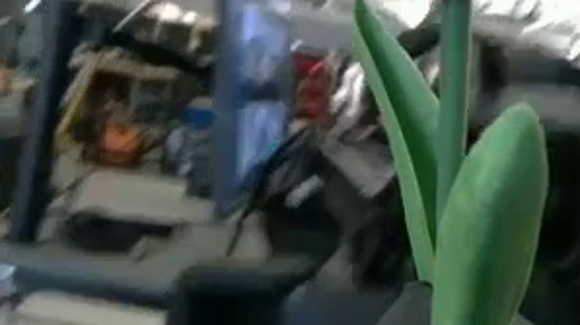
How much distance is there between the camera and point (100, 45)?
108.4 cm

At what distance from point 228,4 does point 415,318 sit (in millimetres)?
969

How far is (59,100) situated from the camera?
105.0 centimetres

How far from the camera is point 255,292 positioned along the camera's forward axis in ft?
0.648

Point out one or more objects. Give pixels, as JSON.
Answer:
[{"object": "long leaf", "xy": [485, 252]}]

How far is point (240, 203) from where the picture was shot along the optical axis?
42.51 inches

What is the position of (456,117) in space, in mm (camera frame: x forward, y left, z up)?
(99, -27, 7)

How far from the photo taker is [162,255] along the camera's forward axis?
112.1cm

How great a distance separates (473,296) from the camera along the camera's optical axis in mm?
72

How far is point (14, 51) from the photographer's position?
4.781m

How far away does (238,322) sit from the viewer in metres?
0.198

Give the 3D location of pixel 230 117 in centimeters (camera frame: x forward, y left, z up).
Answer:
(104.2, 9.0, 7.0)
